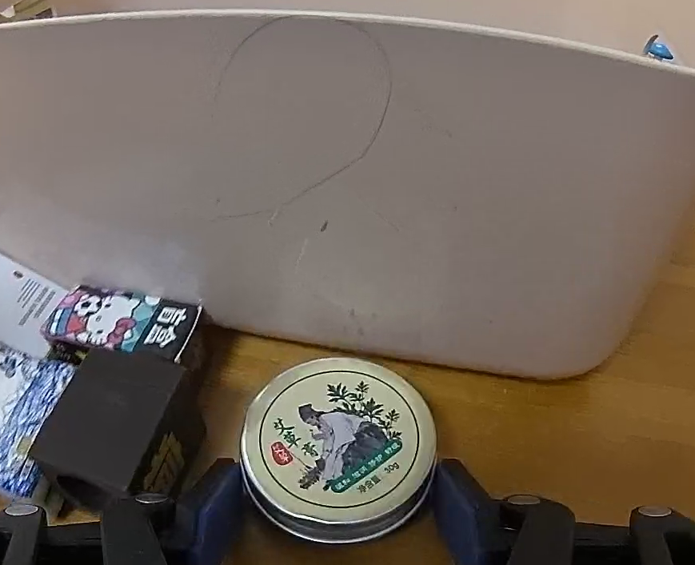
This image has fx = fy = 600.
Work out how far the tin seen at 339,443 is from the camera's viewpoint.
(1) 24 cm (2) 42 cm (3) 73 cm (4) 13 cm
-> 4
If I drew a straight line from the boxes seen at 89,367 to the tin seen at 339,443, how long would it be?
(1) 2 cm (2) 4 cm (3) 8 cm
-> 3
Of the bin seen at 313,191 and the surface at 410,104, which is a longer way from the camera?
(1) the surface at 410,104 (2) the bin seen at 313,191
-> 2
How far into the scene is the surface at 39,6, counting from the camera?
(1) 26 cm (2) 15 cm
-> 1
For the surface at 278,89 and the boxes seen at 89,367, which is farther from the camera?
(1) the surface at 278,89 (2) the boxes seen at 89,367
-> 2
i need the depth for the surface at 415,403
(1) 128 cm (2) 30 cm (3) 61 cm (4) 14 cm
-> 4
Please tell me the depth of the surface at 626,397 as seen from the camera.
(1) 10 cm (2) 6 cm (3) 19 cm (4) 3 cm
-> 3
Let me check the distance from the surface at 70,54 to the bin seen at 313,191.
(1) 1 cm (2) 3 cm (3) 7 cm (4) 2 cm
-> 3
